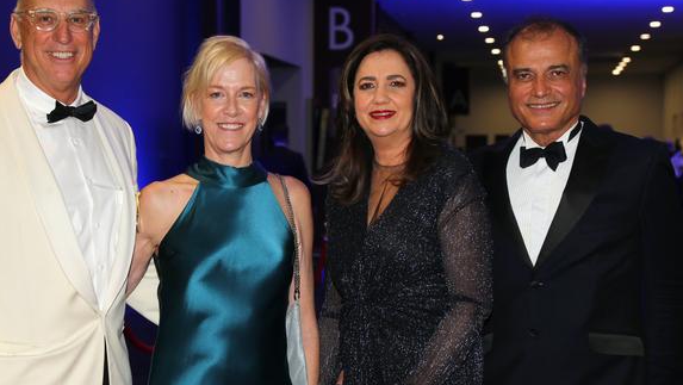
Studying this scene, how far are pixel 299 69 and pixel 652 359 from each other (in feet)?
30.0

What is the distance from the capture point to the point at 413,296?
94.9 inches

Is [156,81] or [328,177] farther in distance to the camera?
[156,81]

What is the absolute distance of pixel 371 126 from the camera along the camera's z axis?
8.30 feet

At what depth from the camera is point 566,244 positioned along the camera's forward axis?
96.5 inches

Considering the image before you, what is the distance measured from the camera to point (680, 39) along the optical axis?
20128mm

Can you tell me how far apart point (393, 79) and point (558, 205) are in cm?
62

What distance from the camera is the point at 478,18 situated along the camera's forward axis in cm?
1717

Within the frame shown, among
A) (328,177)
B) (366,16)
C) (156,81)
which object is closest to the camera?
(328,177)

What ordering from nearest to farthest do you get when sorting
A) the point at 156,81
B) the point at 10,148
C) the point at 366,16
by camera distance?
the point at 10,148
the point at 156,81
the point at 366,16

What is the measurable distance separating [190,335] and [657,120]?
95.6ft

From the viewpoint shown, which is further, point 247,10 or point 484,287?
point 247,10

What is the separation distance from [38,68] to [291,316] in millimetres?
1035

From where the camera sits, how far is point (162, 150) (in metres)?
7.95

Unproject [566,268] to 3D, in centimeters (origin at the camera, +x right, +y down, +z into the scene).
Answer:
(65, 22, 245)

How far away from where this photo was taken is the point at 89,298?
2.25 metres

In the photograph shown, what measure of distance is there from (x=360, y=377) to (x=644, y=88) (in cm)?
2867

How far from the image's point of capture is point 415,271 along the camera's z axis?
2.41 meters

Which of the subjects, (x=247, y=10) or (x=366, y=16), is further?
(x=366, y=16)

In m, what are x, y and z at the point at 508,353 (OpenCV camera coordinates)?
(0.50, 0.48, 2.53)

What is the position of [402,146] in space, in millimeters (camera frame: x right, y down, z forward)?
(186, -143, 2576)

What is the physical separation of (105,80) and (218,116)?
4.70 metres

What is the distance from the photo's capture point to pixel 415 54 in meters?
2.54
